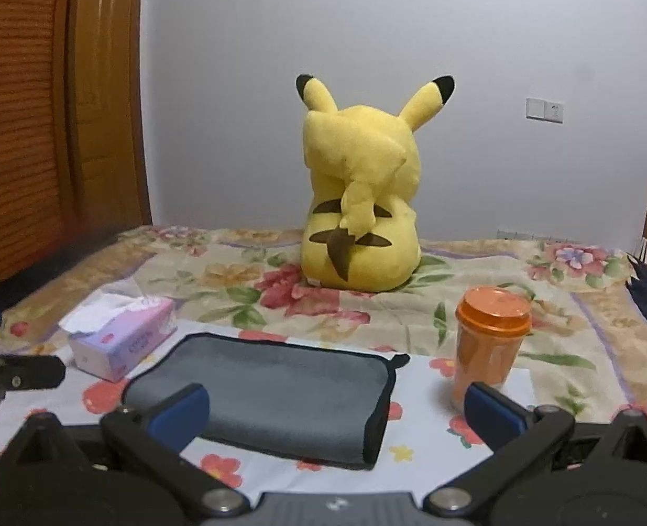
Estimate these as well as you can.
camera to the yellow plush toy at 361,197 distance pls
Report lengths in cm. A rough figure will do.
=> 66 centimeters
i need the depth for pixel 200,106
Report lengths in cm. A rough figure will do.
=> 175 centimeters
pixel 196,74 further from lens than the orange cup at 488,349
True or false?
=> True
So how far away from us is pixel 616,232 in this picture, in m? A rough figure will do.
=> 1.43 meters
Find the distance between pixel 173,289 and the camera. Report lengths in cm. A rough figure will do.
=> 77 centimeters
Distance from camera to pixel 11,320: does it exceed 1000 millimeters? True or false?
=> False
